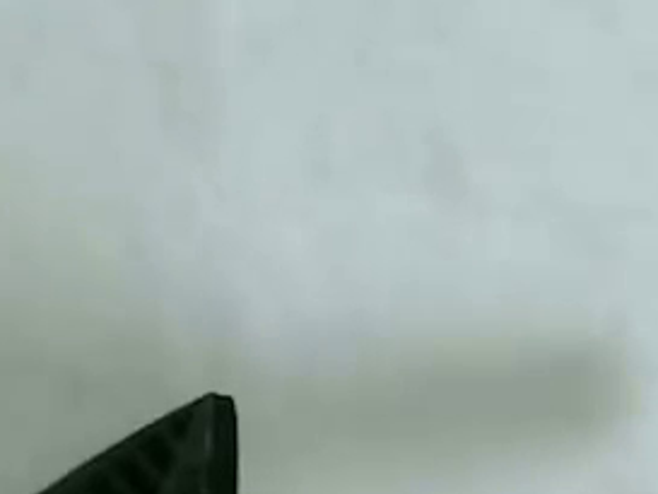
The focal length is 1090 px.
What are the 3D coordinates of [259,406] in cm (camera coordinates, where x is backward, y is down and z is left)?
(-14.2, 2.1, 0.9)

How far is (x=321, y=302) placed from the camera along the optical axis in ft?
0.465

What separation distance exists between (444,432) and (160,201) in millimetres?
48

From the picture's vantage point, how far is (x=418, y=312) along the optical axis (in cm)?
14.3

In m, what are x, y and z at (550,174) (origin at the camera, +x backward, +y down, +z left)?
(-0.143, -0.009, -0.028)

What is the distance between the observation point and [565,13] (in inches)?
5.57

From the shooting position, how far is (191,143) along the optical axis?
0.454ft

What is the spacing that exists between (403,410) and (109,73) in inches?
2.27

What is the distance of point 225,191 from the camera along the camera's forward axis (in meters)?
0.139

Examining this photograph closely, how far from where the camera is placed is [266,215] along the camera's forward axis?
0.459 feet

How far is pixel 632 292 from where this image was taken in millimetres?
145

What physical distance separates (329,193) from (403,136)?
0.039 feet

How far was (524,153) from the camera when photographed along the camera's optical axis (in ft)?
0.468

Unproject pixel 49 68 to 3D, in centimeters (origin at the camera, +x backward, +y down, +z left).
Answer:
(-13.6, -2.2, 3.5)

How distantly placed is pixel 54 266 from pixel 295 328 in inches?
1.26

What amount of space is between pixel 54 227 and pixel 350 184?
3.8 cm

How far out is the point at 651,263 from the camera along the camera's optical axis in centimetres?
14.5

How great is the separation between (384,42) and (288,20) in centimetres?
1.2
